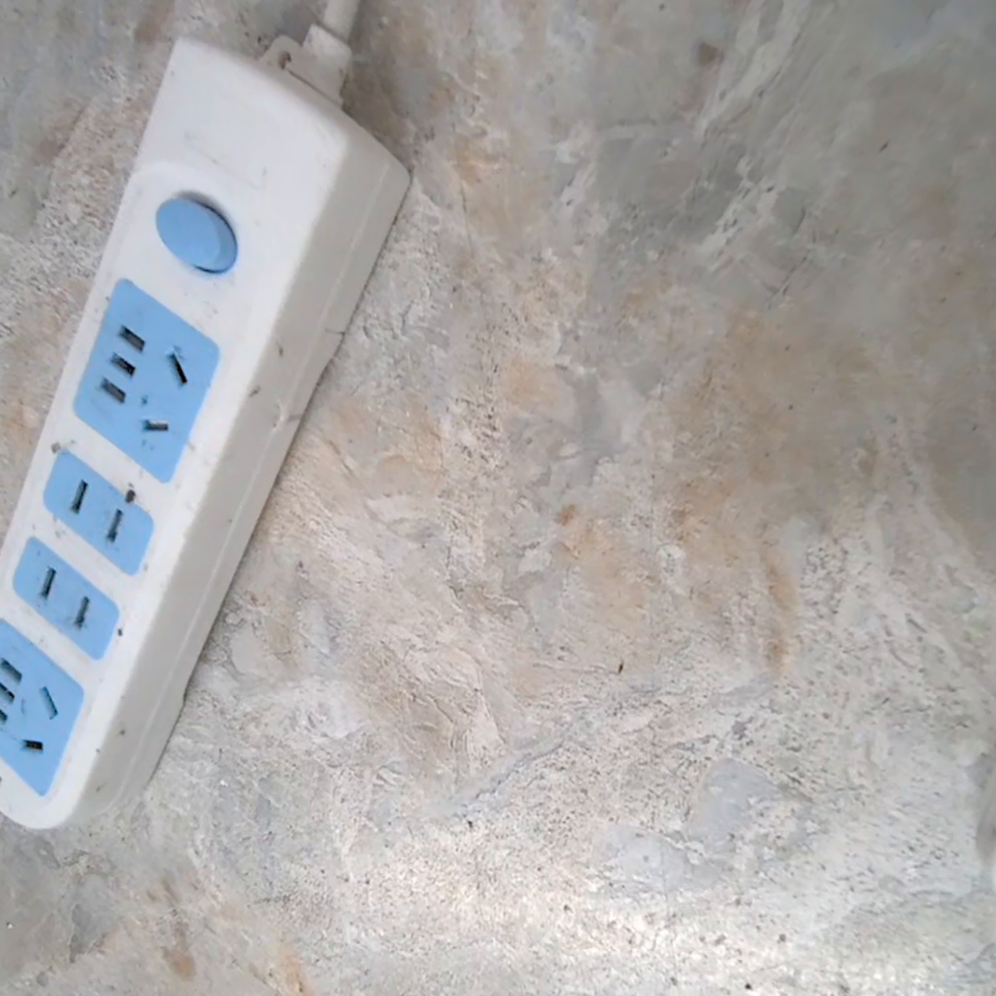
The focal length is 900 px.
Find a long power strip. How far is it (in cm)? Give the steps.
Position in the image: (263, 190)
Endpoints: (38, 827), (303, 84)
Size in the image = sqrt((303 - 38)**2 + (827 - 84)**2) = 789 px
Physical size ~ 18.9 cm
Distance = focal length * physical size / size in the image = 900 * 18.9 / 789 = 21.6 cm
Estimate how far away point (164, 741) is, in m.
0.260
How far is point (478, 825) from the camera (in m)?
0.231
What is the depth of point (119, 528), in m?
0.227
